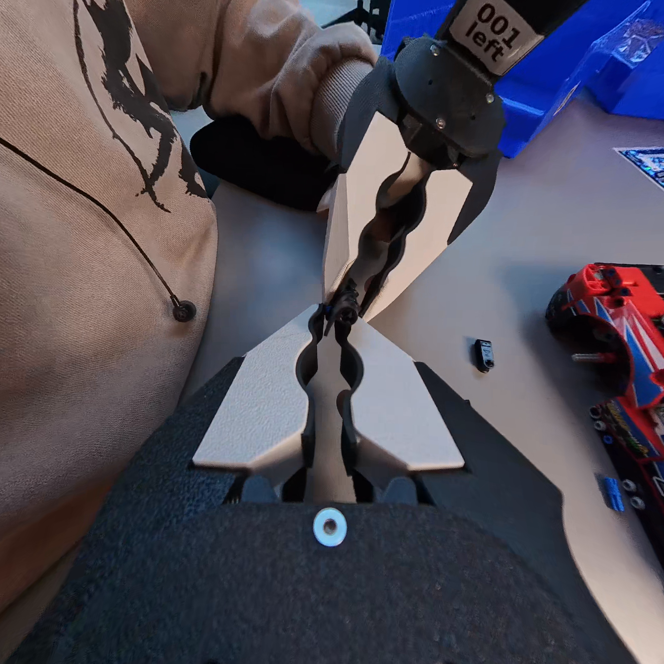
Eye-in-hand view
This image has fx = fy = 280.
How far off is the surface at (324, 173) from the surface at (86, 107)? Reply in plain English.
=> As the crow flies, the surface at (86, 107) to the surface at (324, 173) is 17.7 cm.
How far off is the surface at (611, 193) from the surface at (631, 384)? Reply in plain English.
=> As the crow flies, the surface at (631, 384) to the surface at (611, 193) is 27.6 cm.
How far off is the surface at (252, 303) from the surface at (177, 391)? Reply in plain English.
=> As the crow flies, the surface at (177, 391) to the surface at (252, 303) is 7.8 cm.
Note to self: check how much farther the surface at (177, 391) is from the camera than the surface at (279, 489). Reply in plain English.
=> The offset in depth of the surface at (177, 391) relative to the surface at (279, 489) is 9.0 cm.
